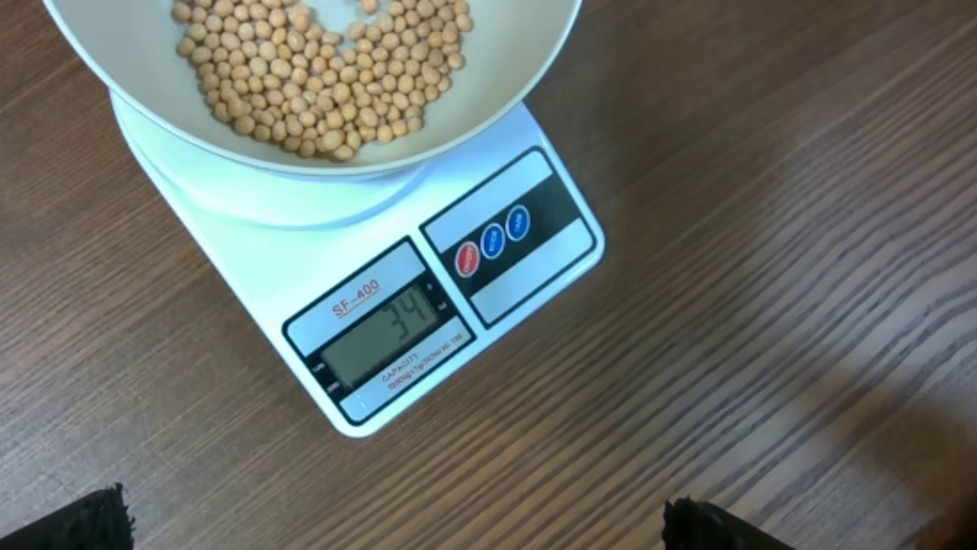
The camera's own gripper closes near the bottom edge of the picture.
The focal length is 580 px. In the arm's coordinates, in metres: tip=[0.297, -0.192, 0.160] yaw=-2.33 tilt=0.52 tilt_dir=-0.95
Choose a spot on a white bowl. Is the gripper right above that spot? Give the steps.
White bowl: at (123, 32)
Spot straight below the gripper: (368, 416)
Offset right in the picture ≈ -0.086 m
Offset up in the picture ≈ 0.133 m
Picture right, in the arm's axes = (cos(yaw), sin(yaw)) = (cos(-2.33), sin(-2.33)) = (-0.688, -0.725)
Picture up, in the arm's axes = (-sin(yaw), cos(yaw)) = (0.725, -0.688)
Move = offset right · picture right + offset up · picture up = -0.086 · (-0.688, -0.725) + 0.133 · (0.725, -0.688) = (0.156, -0.029) m
Goal = tip + move = (0.297, -0.192) + (0.156, -0.029) = (0.453, -0.221) m
Distance to move = √(0.156² + (-0.029)²) = 0.159 m
Lined up (within 0.02 m)? 0.159 ≥ 0.02, so no
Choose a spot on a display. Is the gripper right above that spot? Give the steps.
Display: at (404, 319)
Spot straight below the gripper: (368, 416)
Offset right in the picture ≈ 0.015 m
Offset up in the picture ≈ 0.043 m
Picture right, in the arm's axes = (cos(yaw), sin(yaw)) = (cos(-2.33), sin(-2.33)) = (-0.688, -0.725)
Picture up, in the arm's axes = (-sin(yaw), cos(yaw)) = (0.725, -0.688)
Move = offset right · picture right + offset up · picture up = 0.015 · (-0.688, -0.725) + 0.043 · (0.725, -0.688) = (0.021, -0.040) m
Goal = tip + move = (0.297, -0.192) + (0.021, -0.040) = (0.318, -0.232) m
Distance to move = √(0.021² + (-0.040)²) = 0.045 m
Lined up (within 0.02 m)? 0.045 ≥ 0.02, so no
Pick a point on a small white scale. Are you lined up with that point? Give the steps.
Small white scale: at (388, 267)
Spot straight below the gripper: (368, 416)
Offset right in the picture ≈ 0.007 m
Offset up in the picture ≈ 0.065 m
Picture right, in the arm's axes = (cos(yaw), sin(yaw)) = (cos(-2.33), sin(-2.33)) = (-0.688, -0.725)
Picture up, in the arm's axes = (-sin(yaw), cos(yaw)) = (0.725, -0.688)
Move = offset right · picture right + offset up · picture up = 0.007 · (-0.688, -0.725) + 0.065 · (0.725, -0.688) = (0.042, -0.050) m
Goal = tip + move = (0.297, -0.192) + (0.042, -0.050) = (0.339, -0.242) m
Distance to move = √(0.042² + (-0.050)²) = 0.065 m
Lined up (within 0.02 m)? 0.065 ≥ 0.02, so no
